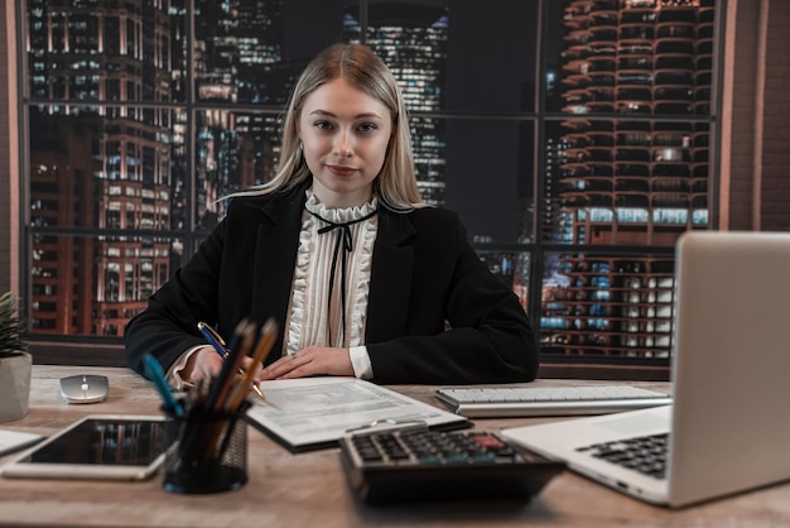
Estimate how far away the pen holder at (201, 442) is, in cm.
67.1
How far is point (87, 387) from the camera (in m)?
1.041
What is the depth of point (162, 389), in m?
0.666
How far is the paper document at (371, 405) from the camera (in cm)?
94.2
